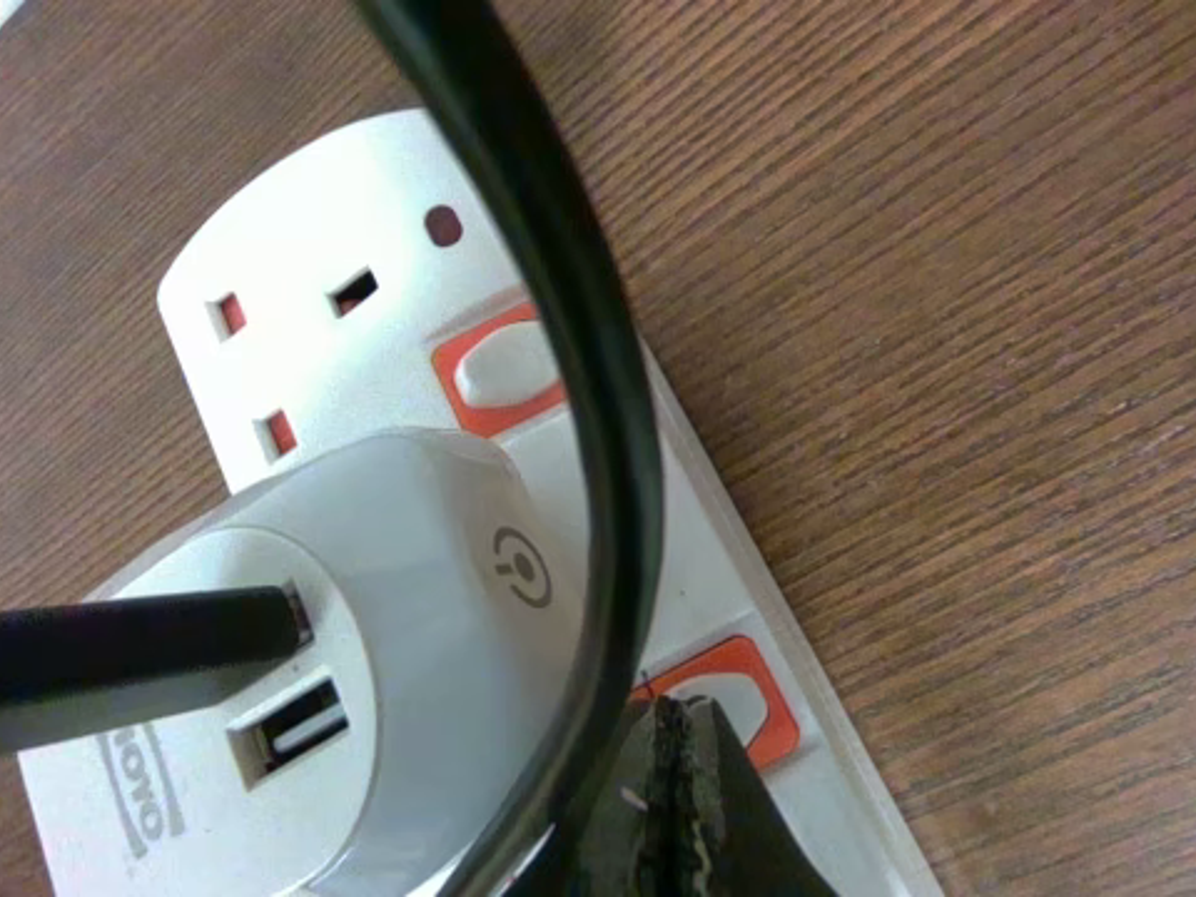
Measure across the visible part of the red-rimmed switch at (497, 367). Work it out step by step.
True size ~ 1.6 cm
Edges: (477, 327), (525, 423)
Apparent size = sqrt((525 - 477)**2 + (423 - 327)**2) = 107 px
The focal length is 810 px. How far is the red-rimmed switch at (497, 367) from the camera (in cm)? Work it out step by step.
Depth = focal length * true size / apparent size = 810 * 1.6 / 107 = 12.1 cm
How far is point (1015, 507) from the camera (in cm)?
11.2
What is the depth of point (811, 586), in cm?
12.1
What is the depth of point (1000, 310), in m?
0.11
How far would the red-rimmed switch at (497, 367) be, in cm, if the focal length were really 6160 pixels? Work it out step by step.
Depth = focal length * true size / apparent size = 6160 * 1.6 / 107 = 92.1 cm
